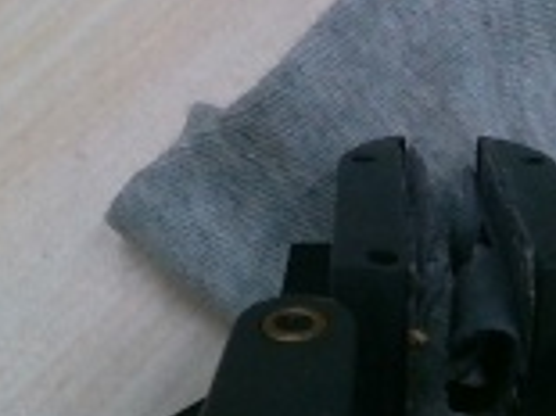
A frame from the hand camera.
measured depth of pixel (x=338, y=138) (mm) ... 98
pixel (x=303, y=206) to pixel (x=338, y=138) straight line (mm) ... 10
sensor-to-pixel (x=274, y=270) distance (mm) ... 97
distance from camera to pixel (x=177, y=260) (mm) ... 101
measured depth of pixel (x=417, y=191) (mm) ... 94
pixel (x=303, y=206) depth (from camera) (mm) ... 98
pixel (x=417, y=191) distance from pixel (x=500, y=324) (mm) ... 23
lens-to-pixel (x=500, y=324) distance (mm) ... 77
